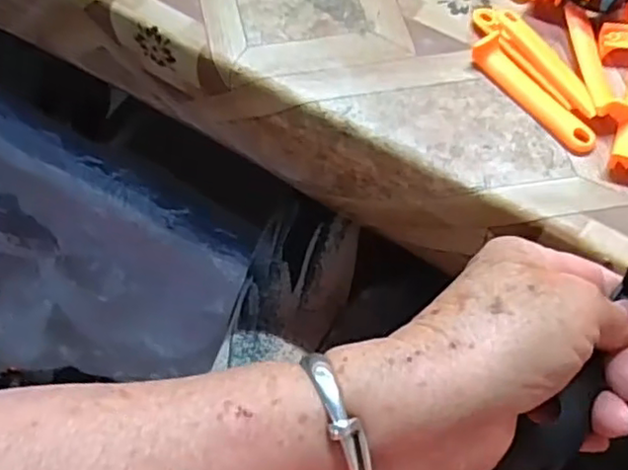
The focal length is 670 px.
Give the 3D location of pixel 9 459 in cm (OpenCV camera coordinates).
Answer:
(-8.7, 6.4, 19.1)

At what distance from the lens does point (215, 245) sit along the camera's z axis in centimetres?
63.0

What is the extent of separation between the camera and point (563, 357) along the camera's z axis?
0.215 m

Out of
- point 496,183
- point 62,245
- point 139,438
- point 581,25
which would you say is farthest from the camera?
point 62,245

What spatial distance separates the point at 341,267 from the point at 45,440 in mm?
270

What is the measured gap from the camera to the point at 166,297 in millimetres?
734

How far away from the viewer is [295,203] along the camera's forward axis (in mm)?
475

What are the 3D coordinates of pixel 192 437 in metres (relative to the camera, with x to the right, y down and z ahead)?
(-0.036, 0.061, 0.198)

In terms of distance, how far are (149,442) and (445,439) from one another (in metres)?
0.092

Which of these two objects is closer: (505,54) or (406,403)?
(406,403)

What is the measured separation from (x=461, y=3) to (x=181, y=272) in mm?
420

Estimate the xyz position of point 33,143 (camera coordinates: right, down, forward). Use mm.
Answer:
(-293, -95, 704)

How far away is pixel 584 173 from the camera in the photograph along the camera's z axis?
30.9 cm

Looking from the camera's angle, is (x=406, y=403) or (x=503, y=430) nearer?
(x=406, y=403)

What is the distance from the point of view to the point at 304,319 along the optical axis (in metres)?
0.435

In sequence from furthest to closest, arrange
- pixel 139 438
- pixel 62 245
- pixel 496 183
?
1. pixel 62 245
2. pixel 496 183
3. pixel 139 438

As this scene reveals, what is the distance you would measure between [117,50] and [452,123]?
0.692ft

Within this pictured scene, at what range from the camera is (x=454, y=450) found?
0.699 ft

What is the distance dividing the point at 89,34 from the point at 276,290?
7.74 inches

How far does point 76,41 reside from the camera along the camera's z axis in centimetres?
43.1

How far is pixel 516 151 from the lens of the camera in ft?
1.037

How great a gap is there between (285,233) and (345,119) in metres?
0.154

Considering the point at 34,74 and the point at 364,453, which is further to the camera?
the point at 34,74
